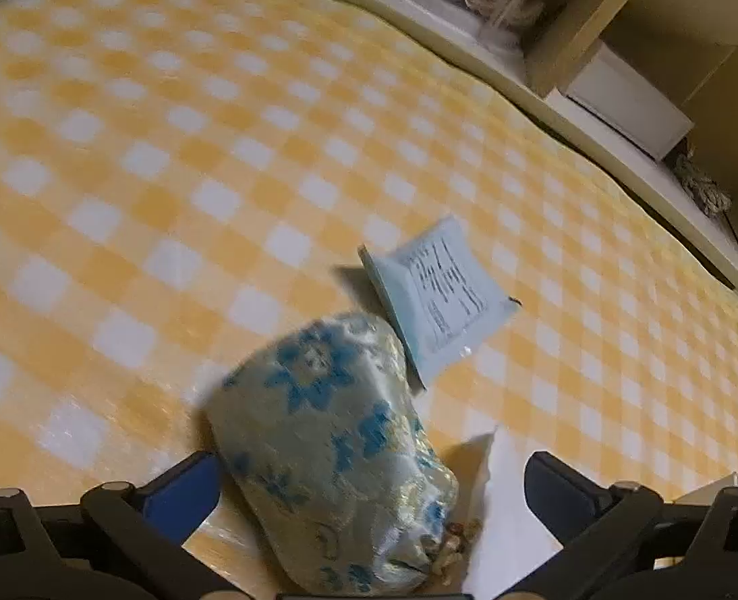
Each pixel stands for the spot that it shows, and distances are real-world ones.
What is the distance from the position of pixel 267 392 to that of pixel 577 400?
7.84 inches

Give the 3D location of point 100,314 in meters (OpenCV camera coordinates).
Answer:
(-0.099, 0.004, 0.167)

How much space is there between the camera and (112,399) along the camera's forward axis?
0.156 metres

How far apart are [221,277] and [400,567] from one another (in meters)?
0.132

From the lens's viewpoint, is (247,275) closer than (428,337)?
Yes

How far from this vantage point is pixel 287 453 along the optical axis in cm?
13.9

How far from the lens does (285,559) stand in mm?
142

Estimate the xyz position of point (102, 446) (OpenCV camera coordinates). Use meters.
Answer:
(-0.089, 0.047, 0.146)

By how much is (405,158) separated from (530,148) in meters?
0.155

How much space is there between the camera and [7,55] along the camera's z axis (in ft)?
0.653

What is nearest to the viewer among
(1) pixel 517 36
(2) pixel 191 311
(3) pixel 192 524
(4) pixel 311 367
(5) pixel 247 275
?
(3) pixel 192 524

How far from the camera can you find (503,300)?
28.2cm

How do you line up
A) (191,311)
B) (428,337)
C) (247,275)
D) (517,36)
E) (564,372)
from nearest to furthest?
(191,311) → (247,275) → (428,337) → (564,372) → (517,36)

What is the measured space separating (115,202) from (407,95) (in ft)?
0.785

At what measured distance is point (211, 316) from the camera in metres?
0.191

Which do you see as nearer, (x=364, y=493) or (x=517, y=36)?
(x=364, y=493)

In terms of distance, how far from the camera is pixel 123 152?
0.679ft

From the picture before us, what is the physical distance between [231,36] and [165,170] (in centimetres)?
14.5

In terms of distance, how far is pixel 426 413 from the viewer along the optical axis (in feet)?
0.718

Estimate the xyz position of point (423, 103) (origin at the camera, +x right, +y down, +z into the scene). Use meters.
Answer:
(0.040, -0.149, 0.359)

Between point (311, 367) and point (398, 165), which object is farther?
point (398, 165)

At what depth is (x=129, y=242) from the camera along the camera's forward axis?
187 millimetres

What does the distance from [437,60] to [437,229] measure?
0.240m
